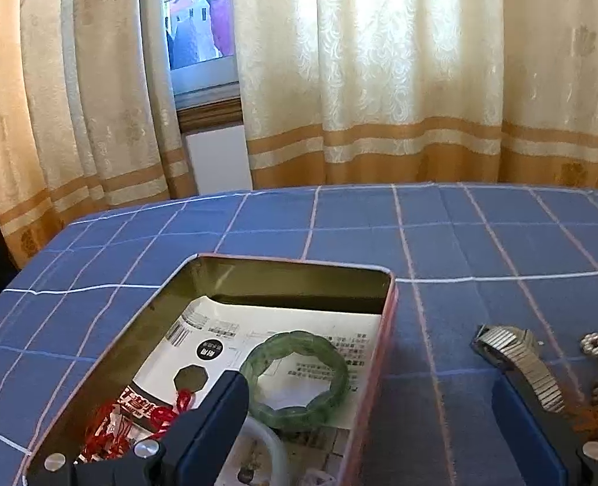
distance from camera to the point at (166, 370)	218 mm.
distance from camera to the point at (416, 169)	740 mm.
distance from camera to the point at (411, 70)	628 mm.
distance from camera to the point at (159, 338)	228 mm.
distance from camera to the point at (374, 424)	166 mm.
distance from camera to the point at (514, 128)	671 mm.
